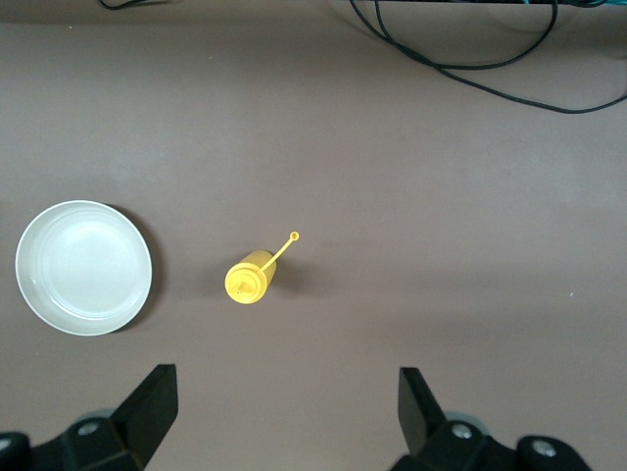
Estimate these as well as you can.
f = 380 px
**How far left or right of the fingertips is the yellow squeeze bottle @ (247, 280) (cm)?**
6.4 left

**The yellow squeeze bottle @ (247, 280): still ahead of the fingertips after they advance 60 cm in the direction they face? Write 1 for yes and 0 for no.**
0

